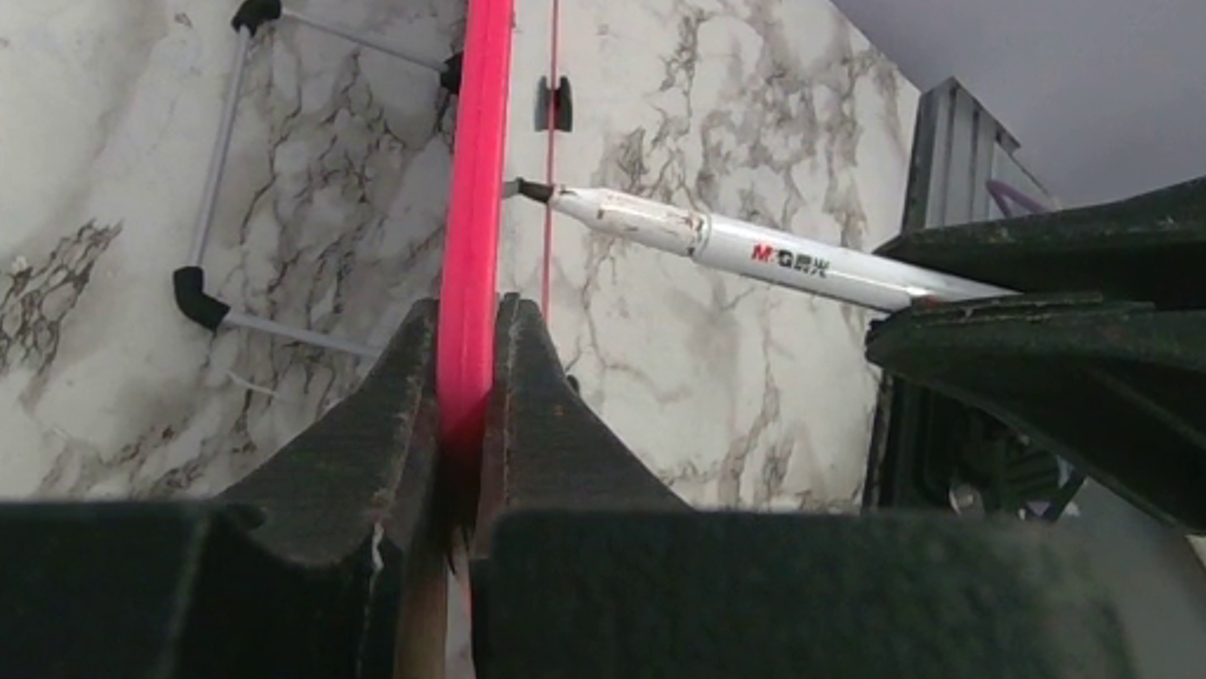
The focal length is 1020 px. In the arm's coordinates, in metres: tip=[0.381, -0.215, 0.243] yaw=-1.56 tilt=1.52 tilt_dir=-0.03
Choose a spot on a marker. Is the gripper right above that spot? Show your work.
Marker: at (747, 251)
Where the gripper would land: (84, 632)
Offset right in the image ≈ 0.053 m
Offset up in the image ≈ 0.028 m
Image right, in the arm's axes = (cos(yaw), sin(yaw)) = (cos(-1.56), sin(-1.56)) = (0.011, -1.000)
Image up, in the arm's axes = (-sin(yaw), cos(yaw)) = (1.000, 0.011)
Move = offset right · image right + offset up · image up = 0.053 · (0.011, -1.000) + 0.028 · (1.000, 0.011) = (0.029, -0.053) m
Target = tip + move = (0.381, -0.215) + (0.029, -0.053) = (0.410, -0.268) m
Distance to move = √(0.029² + (-0.053)²) = 0.060 m
Lined up (within 0.02 m)? 0.060 ≥ 0.02, so no
